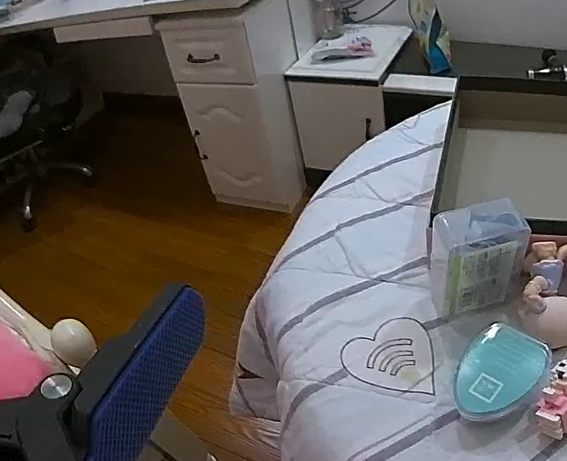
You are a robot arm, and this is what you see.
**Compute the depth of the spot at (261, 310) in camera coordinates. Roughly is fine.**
approx. 0.4 m

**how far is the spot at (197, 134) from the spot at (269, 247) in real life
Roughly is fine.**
approx. 0.4 m

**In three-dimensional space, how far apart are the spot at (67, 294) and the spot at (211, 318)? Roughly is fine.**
approx. 0.6 m

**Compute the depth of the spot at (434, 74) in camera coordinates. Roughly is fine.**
approx. 1.2 m

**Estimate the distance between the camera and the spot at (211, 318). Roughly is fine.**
approx. 1.3 m

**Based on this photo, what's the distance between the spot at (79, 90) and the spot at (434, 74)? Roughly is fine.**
approx. 1.4 m

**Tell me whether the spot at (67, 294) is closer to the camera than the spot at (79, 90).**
yes

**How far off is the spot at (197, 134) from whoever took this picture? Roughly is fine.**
approx. 1.5 m

